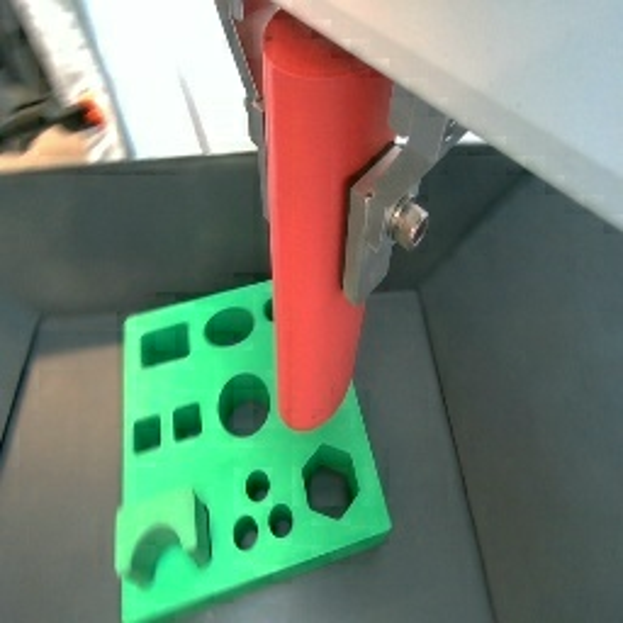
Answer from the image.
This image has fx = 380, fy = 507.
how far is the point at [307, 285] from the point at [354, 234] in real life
1.1 inches
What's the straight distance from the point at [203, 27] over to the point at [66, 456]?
15.3 inches
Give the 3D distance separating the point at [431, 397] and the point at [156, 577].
12.3 inches
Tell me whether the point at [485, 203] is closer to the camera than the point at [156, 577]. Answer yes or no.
No
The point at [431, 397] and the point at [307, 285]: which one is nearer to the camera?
The point at [307, 285]
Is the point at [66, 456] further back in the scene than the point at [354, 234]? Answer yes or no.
Yes
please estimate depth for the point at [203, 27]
16.9 inches
